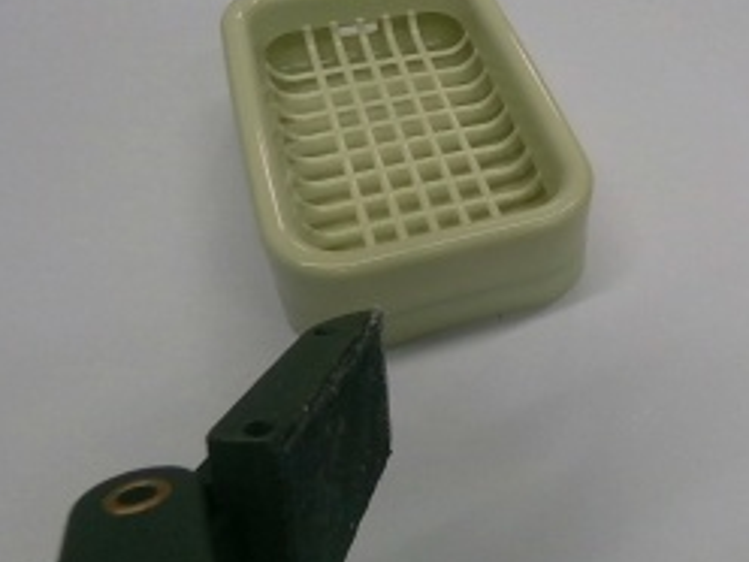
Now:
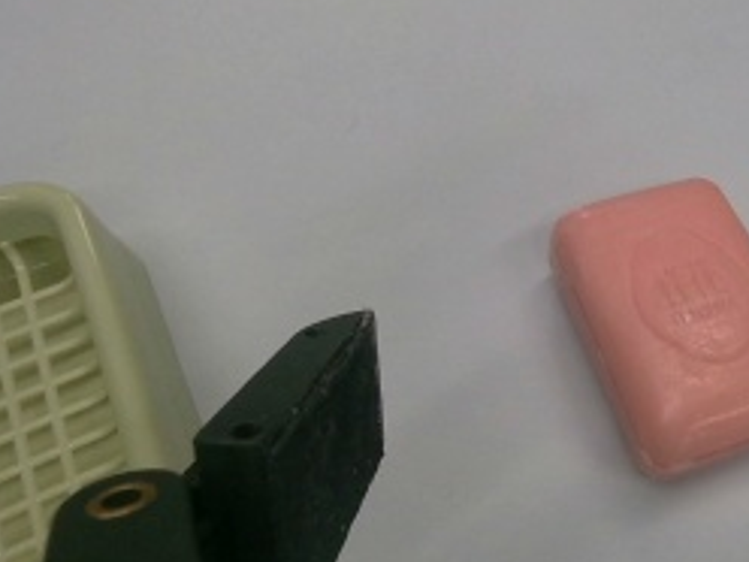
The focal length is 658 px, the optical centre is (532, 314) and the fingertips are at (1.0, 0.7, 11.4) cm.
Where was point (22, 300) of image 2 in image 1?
[421, 55]
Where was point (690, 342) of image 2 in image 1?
out of view
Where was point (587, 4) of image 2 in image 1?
out of view
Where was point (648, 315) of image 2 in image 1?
out of view
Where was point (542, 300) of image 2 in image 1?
out of view
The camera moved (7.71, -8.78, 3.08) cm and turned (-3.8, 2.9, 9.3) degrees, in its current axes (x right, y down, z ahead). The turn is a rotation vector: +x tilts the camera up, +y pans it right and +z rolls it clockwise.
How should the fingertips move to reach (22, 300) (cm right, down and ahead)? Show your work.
Match in image 1: (421, 55)
Lens distortion: small
With the camera's turn undone = (421, 55) rotated by (3.8, -2.9, -9.3) degrees = (337, 25)
Disparity in x = 337 - 22 = 315 px
Pixels from centre = 337 - 532 = -195 px
Depth = (focal length × move right - pixels from centre × move ahead) / disparity = (658 × 7.71 - (-195) × 3.08) / 315 = (5073.18 - (-600.6)) / 315 = 5673.78 / 315 = 18.0 cm
Right of the camera = (x - centre x) × depth / focal length = (22 - 532) × 18.0 / 658 = -14.0 cm
Down from the camera = (y - centre y) × depth / focal length = (300 - 314) × 18.0 / 658 = -0.4 cm
Offset = (right, down, depth) - fingertips = (-14.0, -0.4, 18.0) - (1.0, 0.7, 11.4) = (-15.0, -1.1, 6.6) cm
Between the fingers? no
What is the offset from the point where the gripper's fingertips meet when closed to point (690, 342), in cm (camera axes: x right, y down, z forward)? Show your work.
Match in image 1: out of view, so can't triangulate
Depth ≈ 16.3 cm
Right of the camera = (x - centre x) × depth / focal length = (690 - 532) × 16.3 / 658 = 3.9 cm
Down from the camera = (y - centre y) × depth / focal length = (342 - 314) × 16.3 / 658 = 0.7 cm
Offset = (right, down, depth) - fingertips = (3.9, 0.7, 16.3) - (1.0, 0.7, 11.4) = (2.9, 0.0, 4.9) cm
Between the fingers? no
